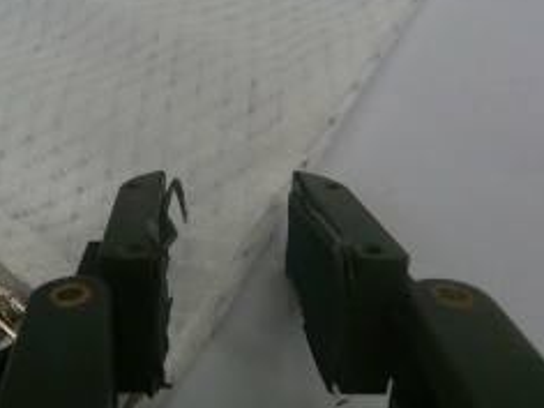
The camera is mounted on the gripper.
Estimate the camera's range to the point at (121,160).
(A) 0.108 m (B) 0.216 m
A
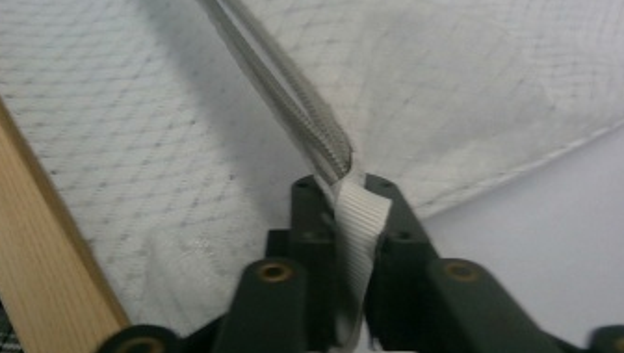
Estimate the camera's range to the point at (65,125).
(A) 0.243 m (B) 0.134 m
B
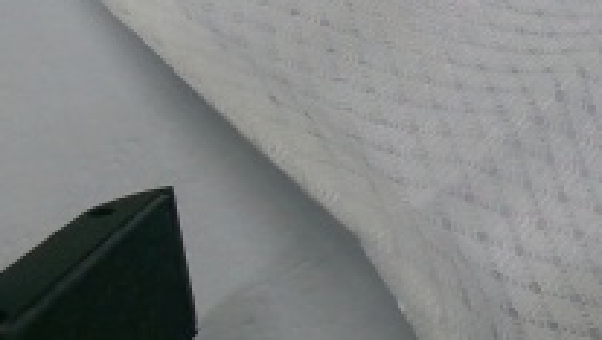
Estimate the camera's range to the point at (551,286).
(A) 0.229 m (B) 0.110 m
B
